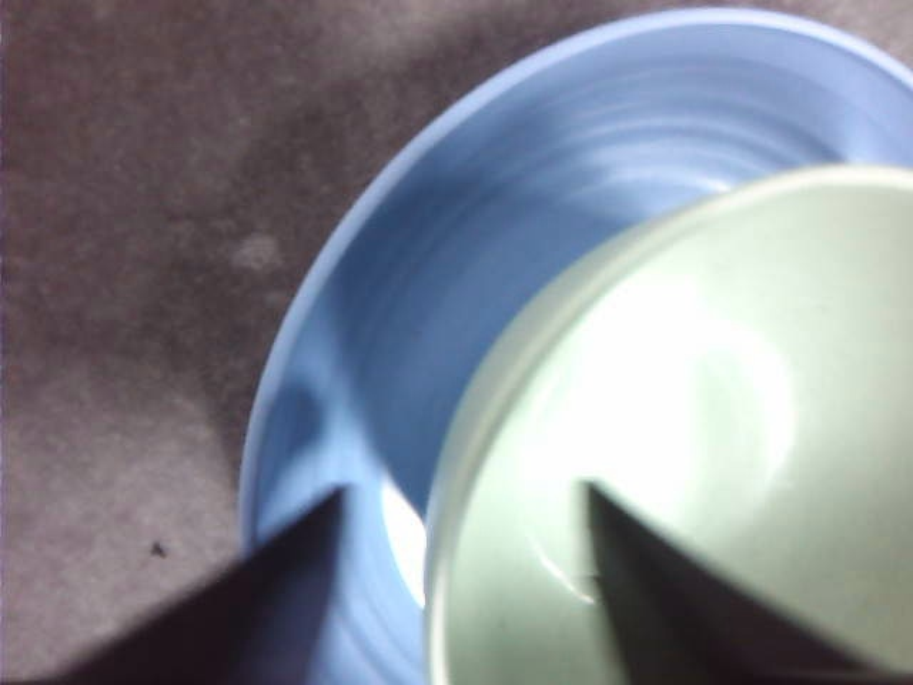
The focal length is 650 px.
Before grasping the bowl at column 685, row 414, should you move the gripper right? yes
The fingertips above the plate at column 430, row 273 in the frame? no
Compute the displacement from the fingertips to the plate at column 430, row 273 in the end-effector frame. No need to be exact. left: 9 millimeters / up: 36 millimeters / forward: 34 millimeters
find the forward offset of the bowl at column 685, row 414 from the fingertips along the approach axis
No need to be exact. 38 millimeters
